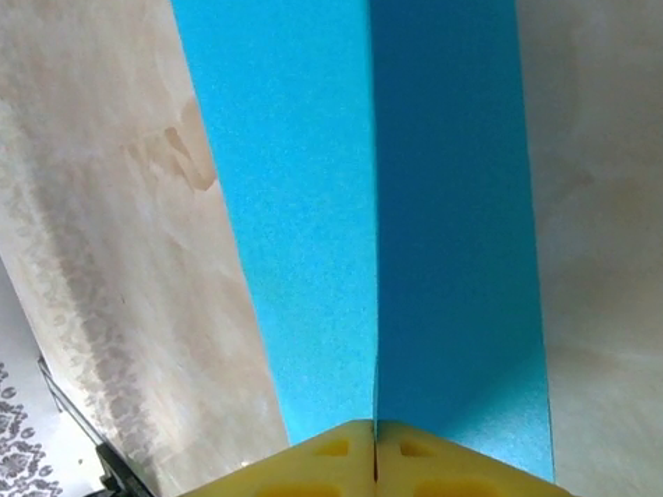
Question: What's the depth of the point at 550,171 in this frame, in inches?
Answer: 3 inches

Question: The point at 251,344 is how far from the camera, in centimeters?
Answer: 19 centimeters

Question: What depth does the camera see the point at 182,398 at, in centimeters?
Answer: 28 centimeters

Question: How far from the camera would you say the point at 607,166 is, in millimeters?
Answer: 73 millimeters

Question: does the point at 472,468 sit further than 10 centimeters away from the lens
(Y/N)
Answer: N

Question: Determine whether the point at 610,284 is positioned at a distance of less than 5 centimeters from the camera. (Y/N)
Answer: N

